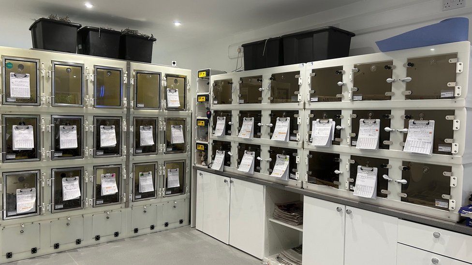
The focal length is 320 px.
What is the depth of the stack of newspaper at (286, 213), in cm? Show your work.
Edges: (273, 213), (303, 213)
Physical size ≈ 31.5 cm
Apparent size = 303 - 273 = 30 px
Distance = focal length × physical size / apparent size = 320 × 31.5 / 30 = 336.0 cm
